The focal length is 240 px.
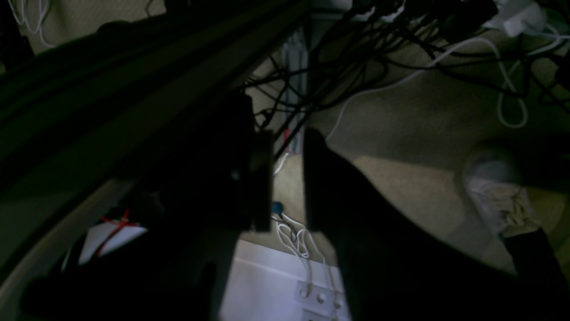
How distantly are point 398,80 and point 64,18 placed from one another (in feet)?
3.115

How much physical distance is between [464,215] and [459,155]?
0.249 meters

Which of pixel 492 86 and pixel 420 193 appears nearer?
pixel 492 86

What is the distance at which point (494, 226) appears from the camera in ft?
2.274

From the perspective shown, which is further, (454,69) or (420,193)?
(420,193)

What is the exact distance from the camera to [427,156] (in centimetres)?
73.0

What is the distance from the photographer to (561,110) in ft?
1.893

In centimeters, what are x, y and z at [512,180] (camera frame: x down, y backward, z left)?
(5.1, -63.7, -60.0)

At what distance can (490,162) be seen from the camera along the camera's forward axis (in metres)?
0.644

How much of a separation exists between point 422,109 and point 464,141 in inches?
6.13

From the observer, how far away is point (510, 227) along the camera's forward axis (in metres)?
0.664

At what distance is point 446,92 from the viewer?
2.036 feet

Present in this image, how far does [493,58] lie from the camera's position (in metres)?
0.550

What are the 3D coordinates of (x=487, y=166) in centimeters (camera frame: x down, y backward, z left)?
(1.6, -64.7, -54.1)

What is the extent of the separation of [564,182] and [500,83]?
14.50 inches

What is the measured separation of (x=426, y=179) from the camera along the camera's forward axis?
775mm

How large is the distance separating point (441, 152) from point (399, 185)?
163 mm

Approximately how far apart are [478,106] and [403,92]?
188mm

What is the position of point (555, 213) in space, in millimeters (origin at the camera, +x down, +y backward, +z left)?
(155, -701, -792)

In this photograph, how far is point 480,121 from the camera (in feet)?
2.100
